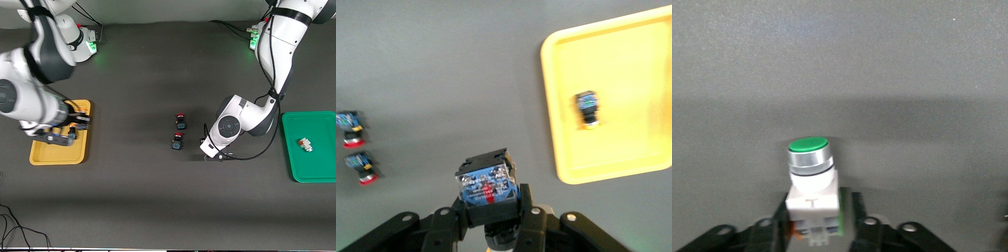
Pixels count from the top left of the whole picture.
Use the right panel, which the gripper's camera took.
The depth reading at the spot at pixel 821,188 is 13.6 cm.
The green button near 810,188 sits 13.3 cm from the camera.
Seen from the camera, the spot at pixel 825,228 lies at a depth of 13.6 cm.
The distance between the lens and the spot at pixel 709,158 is 16.1 cm.
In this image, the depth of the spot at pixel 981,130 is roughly 15.6 cm.
